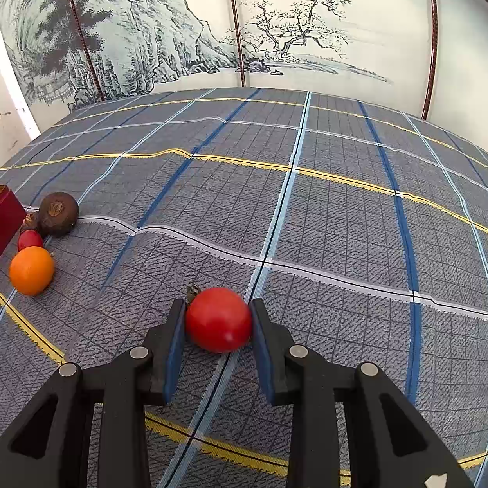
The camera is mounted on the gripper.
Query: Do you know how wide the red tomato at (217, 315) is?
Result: 1.1 inches
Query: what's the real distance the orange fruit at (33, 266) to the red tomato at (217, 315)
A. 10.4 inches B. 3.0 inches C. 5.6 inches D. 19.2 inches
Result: C. 5.6 inches
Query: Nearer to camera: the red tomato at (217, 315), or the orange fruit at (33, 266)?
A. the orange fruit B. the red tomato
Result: B. the red tomato
